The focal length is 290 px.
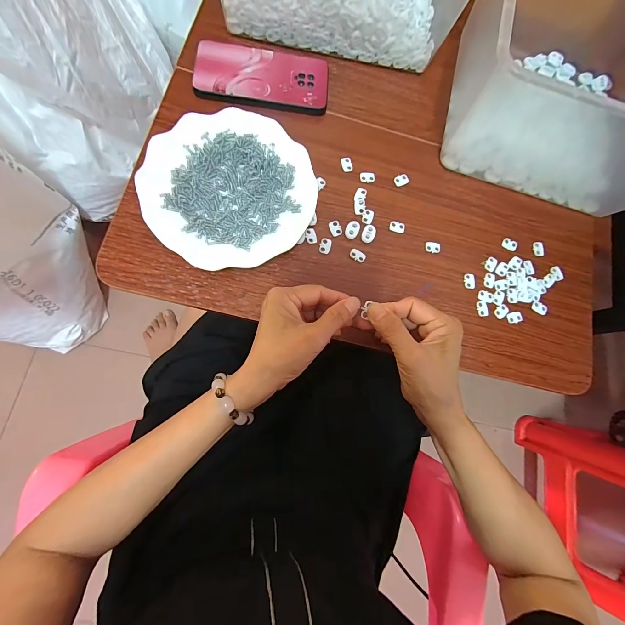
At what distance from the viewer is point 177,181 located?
1.065ft

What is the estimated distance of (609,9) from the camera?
41.7cm

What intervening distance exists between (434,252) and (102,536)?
42.7 cm

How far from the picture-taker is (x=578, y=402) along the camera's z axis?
905 mm

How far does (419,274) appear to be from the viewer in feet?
1.168

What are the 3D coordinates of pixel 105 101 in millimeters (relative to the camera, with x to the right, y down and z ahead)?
(-366, -374, 520)

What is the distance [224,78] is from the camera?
0.358m

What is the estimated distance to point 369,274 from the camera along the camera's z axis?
348mm

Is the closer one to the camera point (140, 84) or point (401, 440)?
point (401, 440)

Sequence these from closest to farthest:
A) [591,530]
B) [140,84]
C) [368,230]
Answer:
1. [368,230]
2. [140,84]
3. [591,530]

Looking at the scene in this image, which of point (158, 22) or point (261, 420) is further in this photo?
point (158, 22)

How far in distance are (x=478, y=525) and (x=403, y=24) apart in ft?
1.944

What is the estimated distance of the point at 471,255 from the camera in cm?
37.0

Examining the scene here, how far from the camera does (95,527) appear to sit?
9.12 inches

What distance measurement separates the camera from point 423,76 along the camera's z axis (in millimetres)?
419

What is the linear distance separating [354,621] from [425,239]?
0.444 meters

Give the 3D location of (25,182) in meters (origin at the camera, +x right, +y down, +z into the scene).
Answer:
(-0.509, -0.231, 0.522)

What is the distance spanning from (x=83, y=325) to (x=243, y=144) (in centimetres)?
63.8

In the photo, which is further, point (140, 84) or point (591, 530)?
point (591, 530)

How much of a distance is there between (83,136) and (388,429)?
0.753m

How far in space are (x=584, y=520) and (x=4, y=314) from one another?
1703 millimetres

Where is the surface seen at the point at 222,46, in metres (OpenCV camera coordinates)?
(-0.112, -0.332, 0.366)

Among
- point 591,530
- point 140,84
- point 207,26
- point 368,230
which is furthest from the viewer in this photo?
point 591,530
